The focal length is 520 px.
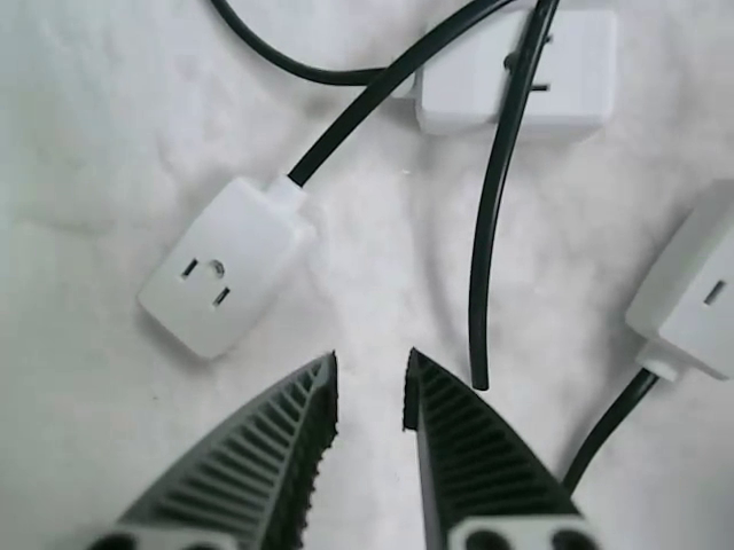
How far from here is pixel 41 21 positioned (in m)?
0.141

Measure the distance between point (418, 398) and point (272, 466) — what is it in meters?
0.036

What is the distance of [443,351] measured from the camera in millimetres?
145

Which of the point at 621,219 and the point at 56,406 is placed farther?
the point at 56,406

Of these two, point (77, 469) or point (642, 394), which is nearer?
point (642, 394)

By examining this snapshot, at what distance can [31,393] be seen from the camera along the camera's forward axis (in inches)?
6.22

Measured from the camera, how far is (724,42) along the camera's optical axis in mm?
128

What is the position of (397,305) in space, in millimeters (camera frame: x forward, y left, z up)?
(144, -11, -10)

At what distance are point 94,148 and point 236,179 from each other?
1.91 inches

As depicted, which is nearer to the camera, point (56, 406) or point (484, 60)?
point (484, 60)

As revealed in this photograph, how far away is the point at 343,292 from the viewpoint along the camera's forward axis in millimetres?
145

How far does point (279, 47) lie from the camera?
13.7 centimetres

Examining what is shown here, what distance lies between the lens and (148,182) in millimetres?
146

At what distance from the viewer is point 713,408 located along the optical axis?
141 millimetres

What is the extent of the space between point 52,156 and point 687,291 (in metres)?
0.170

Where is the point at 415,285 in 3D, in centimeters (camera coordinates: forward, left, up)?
(14.3, -1.6, -0.5)

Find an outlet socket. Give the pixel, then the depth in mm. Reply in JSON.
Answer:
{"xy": [224, 275], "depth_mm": 129}

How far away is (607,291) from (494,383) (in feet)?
0.126
